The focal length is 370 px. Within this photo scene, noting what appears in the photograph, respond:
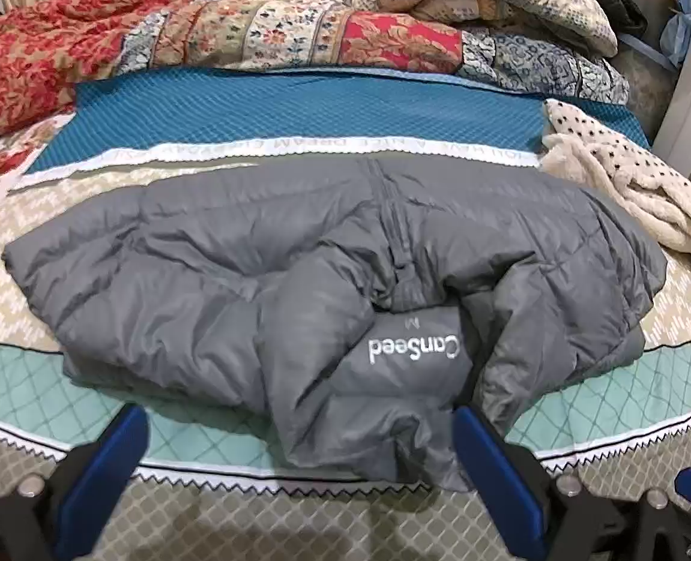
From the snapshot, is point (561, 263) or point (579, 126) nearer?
point (561, 263)

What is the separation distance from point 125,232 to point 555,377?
31.6cm

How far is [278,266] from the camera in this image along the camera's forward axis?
0.236 meters

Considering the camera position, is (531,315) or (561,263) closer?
(531,315)

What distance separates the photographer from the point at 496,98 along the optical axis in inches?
25.29

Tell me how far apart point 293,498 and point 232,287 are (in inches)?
5.56

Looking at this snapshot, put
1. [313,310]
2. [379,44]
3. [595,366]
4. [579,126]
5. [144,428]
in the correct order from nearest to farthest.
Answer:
[144,428]
[313,310]
[595,366]
[579,126]
[379,44]

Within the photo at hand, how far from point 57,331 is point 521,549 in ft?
0.842

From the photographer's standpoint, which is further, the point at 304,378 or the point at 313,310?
the point at 313,310

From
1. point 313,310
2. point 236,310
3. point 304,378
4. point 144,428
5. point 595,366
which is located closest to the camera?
point 144,428

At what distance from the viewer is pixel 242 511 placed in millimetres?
192

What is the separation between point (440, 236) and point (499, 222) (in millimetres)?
59

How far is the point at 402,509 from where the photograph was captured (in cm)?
20.0

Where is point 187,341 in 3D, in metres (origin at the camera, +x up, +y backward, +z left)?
(-0.032, -0.187, 0.085)

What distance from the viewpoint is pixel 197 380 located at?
182mm

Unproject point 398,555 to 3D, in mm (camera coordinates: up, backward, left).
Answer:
(-167, -181, -39)

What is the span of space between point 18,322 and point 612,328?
533mm

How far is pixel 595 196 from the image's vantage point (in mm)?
284

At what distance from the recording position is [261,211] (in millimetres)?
242

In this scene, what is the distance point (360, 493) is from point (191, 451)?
117 millimetres

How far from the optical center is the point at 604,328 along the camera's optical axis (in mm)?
231

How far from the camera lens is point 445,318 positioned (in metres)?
0.204

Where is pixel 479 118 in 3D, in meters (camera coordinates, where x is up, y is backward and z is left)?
(0.280, -0.570, -0.236)
